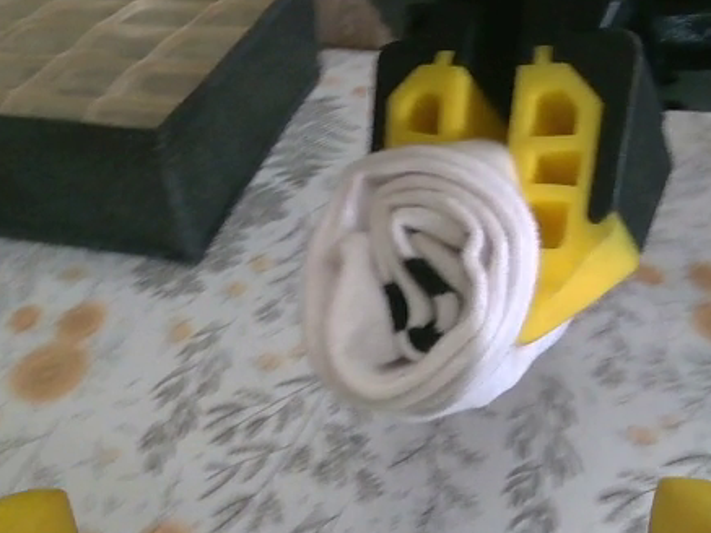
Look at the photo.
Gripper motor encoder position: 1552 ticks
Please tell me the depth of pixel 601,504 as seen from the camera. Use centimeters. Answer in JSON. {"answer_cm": 29.1}
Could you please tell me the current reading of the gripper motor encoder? The gripper motor encoder reads 1552 ticks.
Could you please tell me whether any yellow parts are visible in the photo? Yes, there are.
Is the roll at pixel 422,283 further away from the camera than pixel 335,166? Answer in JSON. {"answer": false}
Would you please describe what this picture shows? A black and yellow gripper holds a rolled-up white fabric item above a patterned surface, with a dark box-like object with a grid-like top at the upper left.
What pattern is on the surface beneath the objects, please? Grey leafy sprigs and orange spots
